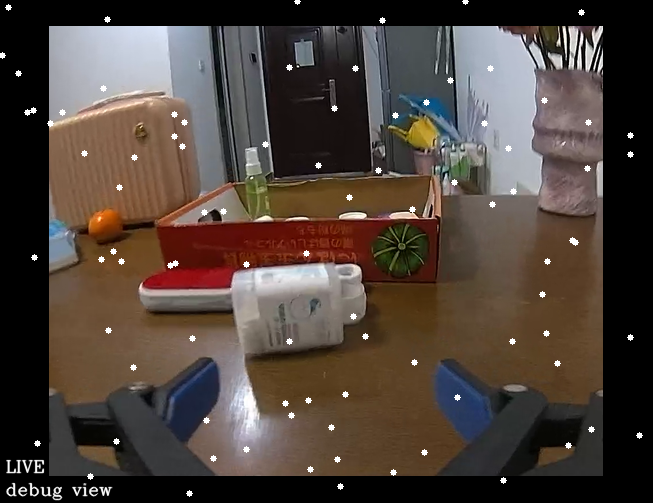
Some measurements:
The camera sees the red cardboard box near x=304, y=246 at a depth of 0.45 m.
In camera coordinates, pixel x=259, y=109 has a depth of 4.78 m.
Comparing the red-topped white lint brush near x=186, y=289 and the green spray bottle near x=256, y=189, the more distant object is the green spray bottle.
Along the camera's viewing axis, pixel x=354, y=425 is 0.26 m out.
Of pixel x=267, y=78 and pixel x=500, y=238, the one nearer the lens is pixel x=500, y=238.
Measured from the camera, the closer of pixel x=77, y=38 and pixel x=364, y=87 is pixel x=77, y=38.
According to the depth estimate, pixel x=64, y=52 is 2.69 m from the camera.
